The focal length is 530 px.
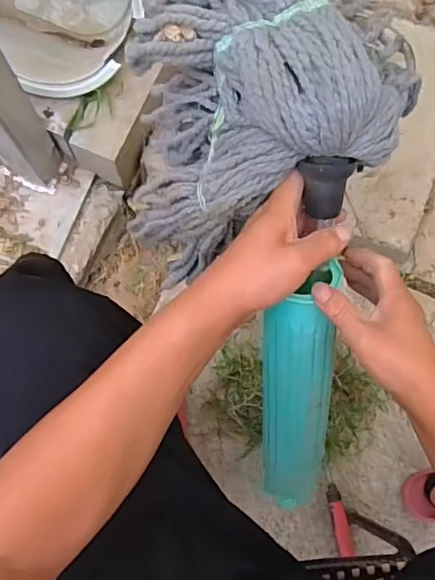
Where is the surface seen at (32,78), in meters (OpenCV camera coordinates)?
(-0.263, -0.301, 0.789)

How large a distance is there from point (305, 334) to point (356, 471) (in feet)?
1.419

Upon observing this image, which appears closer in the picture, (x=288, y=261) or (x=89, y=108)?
(x=288, y=261)

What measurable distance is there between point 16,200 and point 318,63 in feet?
2.147

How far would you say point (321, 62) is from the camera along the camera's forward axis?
0.331 metres

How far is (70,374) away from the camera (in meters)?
0.357

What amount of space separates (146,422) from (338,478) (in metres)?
0.514

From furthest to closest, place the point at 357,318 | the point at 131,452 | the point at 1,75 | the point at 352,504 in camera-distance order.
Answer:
the point at 352,504
the point at 1,75
the point at 357,318
the point at 131,452

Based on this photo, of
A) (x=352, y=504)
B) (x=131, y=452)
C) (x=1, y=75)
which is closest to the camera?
(x=131, y=452)

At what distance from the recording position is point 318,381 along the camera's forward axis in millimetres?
465

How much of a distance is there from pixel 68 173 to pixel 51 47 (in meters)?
0.218

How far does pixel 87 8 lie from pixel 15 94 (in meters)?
0.345

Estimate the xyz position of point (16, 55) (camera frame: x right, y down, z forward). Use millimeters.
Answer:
(-309, -363, 857)

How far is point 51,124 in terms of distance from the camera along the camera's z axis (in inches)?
32.11

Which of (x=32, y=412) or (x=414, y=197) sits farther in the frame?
(x=414, y=197)

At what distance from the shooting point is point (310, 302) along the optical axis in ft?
1.314

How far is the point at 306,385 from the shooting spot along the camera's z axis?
0.461m

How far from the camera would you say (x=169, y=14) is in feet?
1.203

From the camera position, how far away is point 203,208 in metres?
0.407

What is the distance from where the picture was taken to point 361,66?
0.338 meters

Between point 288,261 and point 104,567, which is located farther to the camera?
point 104,567

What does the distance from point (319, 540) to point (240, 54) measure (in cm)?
65.8

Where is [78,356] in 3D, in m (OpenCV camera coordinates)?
(-0.092, 0.044, 0.362)
